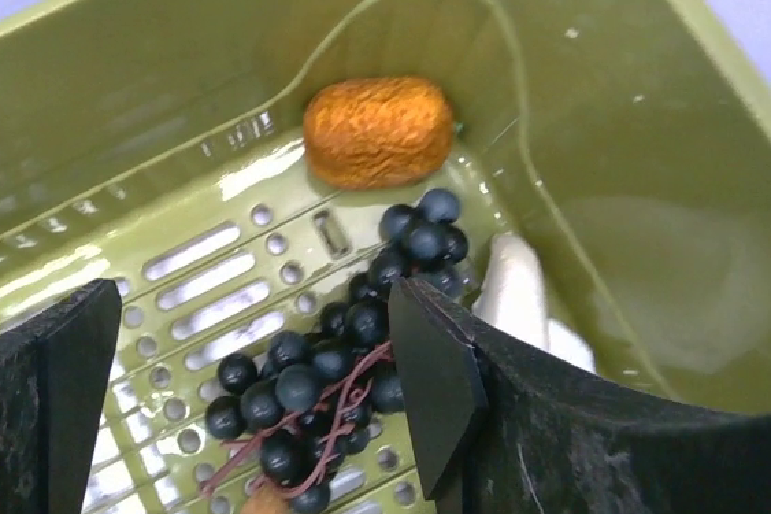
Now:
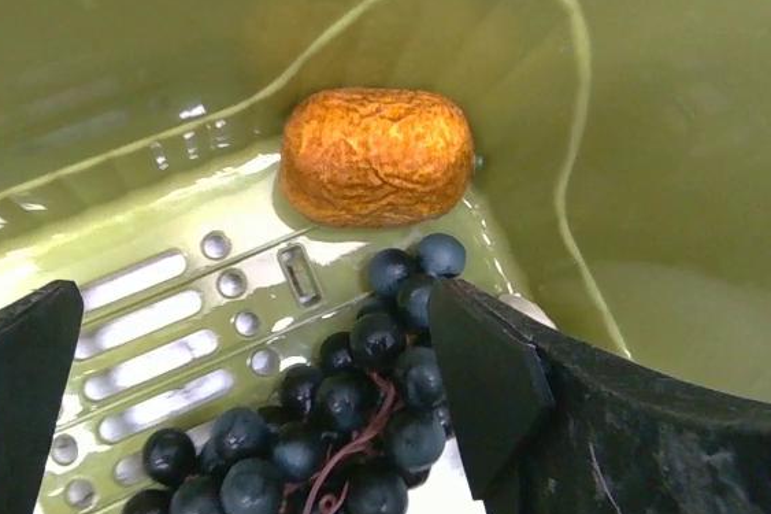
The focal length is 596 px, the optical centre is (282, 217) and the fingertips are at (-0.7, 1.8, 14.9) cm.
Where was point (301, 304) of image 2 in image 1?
[333, 255]
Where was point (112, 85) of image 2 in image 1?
[172, 99]
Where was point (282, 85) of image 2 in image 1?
[298, 84]
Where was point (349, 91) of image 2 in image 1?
[350, 82]
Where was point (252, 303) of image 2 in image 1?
[293, 257]
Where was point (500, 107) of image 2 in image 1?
[467, 83]
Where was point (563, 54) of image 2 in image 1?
[498, 40]
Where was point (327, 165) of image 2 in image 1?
[335, 141]
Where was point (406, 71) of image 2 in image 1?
[392, 62]
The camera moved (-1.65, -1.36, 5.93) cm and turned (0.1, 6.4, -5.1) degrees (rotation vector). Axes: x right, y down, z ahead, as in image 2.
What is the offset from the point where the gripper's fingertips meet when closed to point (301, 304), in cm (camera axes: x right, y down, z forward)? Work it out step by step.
Match in image 1: (333, 255)
Lens distortion: small
With the camera's turn undone = (333, 255) rotated by (-0.1, -6.4, 5.1) degrees = (263, 257)
Disparity in y = 257 − 304 = -47 px
Pixels from centre = 257 − 217 = 40 px
Depth = (focal length × move down − pixels from centre × move ahead) ÷ disparity = (596 × (-1.36) − 40 × 5.93) ÷ (-47) = (-810.56 − 237.2) ÷ (-47) = -1047.76 ÷ (-47) = 22.3 cm
Right of the camera = (x − centre x) × depth ÷ focal length = (301 − 282) × 22.3 ÷ 596 = 0.7 cm
Down from the camera = (y − centre y) × depth ÷ focal length = (304 − 217) × 22.3 ÷ 596 = 3.3 cm
From the fingertips = (right, down, depth) − fingertips = (0.7, 3.3, 22.3) − (-0.7, 1.8, 14.9) = (1.4, 1.5, 7.4) cm
Between the fingers? no
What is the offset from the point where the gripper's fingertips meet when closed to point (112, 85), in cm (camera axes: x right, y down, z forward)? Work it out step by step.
Match in image 1: (172, 99)
Lens distortion: small
With the camera's turn undone = (172, 99) rotated by (-0.1, -6.4, 5.1) degrees = (113, 84)
Disparity in x = 113 − 112 = 1 px, too small to triangulate
Depth by eye ≈ 15.1 cm
Right of the camera = (x − centre x) × depth ÷ focal length = (112 − 282) × 15.1 ÷ 596 = -4.3 cm
Down from the camera = (y − centre y) × depth ÷ focal length = (85 − 217) × 15.1 ÷ 596 = -3.3 cm
From the fingertips = (right, down, depth) − fingertips = (-4.3, -3.3, 15.1) − (-0.7, 1.8, 14.9) = (-3.6, -5.1, 0.2) cm
Between the fingers? no
